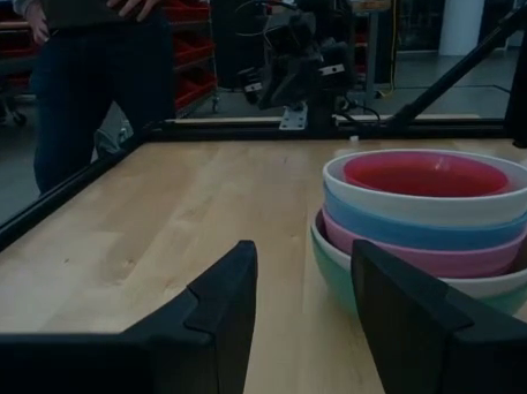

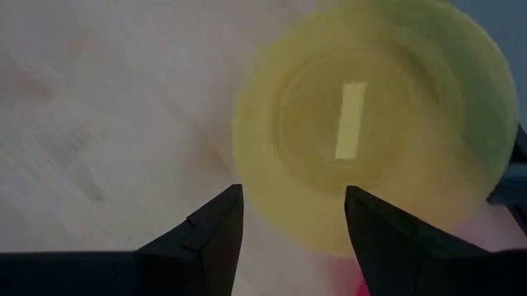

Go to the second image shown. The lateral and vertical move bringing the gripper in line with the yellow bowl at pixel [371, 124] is 5.2 cm right and 1.4 cm up.
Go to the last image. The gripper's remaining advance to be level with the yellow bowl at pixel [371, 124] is 5.9 cm.
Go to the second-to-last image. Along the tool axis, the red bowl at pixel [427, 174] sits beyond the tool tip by 21.9 cm.
